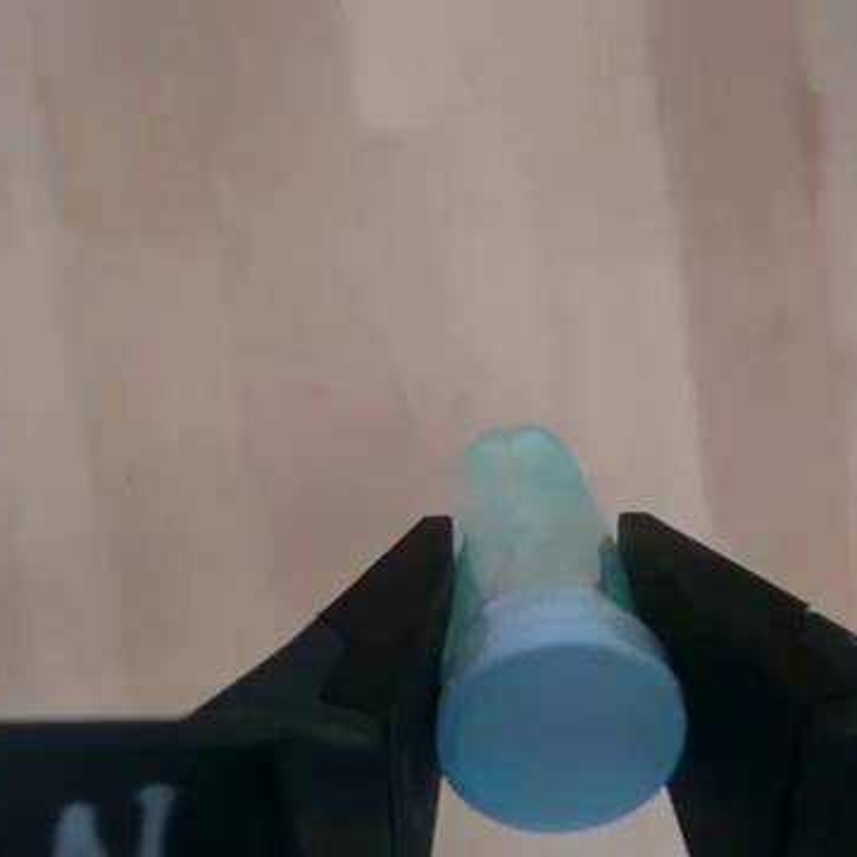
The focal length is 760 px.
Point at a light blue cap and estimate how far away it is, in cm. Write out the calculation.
Location: (563, 717)
Edge pixels: (441, 710), (684, 710)
Span in the image = 684 − 441 = 243 px
Physical span ≈ 2.4 cm
Distance = focal length × physical span / span in the image = 760 × 2.4 / 243 = 7.5 cm
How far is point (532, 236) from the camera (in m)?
0.24
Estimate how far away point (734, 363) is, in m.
0.24
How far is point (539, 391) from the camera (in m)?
0.24
